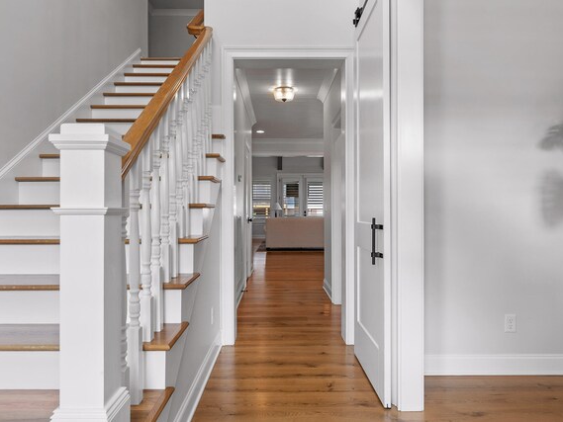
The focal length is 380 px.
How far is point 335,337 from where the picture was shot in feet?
10.0

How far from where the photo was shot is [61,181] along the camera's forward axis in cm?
100

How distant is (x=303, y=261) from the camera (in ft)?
24.3

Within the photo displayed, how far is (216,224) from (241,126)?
2.53m

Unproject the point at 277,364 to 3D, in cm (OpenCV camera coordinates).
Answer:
(-3, 101, 252)

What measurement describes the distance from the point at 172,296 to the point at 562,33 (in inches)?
109

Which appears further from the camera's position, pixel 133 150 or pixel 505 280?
pixel 505 280

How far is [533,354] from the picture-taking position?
2369mm

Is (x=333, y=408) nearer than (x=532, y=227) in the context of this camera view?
Yes

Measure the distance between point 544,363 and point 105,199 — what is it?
2684 millimetres

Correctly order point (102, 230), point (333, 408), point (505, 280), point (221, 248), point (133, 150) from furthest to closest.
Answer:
point (221, 248) > point (505, 280) > point (333, 408) > point (133, 150) > point (102, 230)

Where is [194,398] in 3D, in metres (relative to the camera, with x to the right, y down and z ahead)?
(-0.45, 0.97, 1.98)

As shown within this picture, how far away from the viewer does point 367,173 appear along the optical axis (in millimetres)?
2381

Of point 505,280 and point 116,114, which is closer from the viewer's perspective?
point 505,280

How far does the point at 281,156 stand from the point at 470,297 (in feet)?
32.3

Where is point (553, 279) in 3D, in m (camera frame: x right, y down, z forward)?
(1.69, 0.42, 2.36)

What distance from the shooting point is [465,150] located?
93.1 inches

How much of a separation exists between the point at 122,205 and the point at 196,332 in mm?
1138

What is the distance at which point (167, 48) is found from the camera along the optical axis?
675 cm

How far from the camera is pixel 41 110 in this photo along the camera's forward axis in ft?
9.04

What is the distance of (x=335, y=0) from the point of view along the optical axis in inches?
115

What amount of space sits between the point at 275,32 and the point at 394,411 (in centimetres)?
265

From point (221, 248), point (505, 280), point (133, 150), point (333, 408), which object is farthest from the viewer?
point (221, 248)
